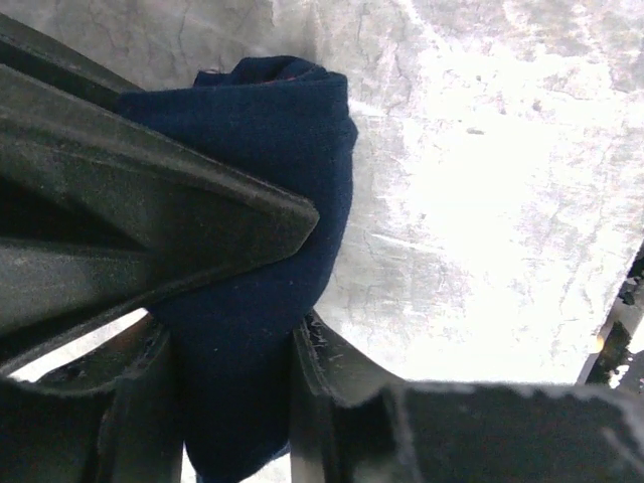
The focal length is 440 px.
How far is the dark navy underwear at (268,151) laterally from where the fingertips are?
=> 8 millimetres to the right
